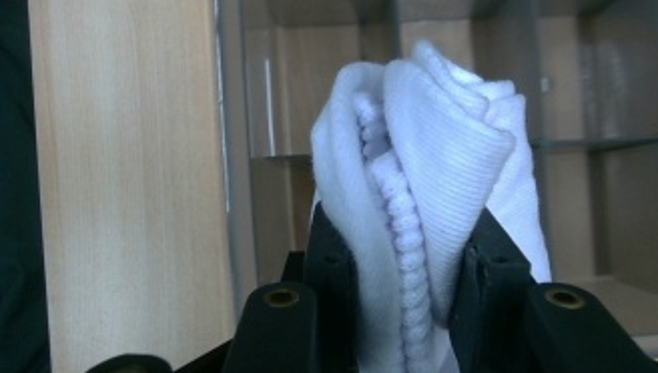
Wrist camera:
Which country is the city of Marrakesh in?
Marrakesh is in Morocco.
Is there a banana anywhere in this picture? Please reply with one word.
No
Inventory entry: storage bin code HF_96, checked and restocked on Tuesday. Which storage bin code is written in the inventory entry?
The storage bin code is HF_96.
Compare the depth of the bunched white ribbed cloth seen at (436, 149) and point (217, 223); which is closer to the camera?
the bunched white ribbed cloth seen at (436, 149)
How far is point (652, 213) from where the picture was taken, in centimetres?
19.4 cm
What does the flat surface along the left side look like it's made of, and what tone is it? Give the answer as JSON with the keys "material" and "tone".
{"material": "wood or wood-look", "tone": "light"}
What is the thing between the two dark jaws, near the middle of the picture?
It is a bunched-up piece of white ribbed fabric.
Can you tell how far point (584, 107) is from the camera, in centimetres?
23.0 cm
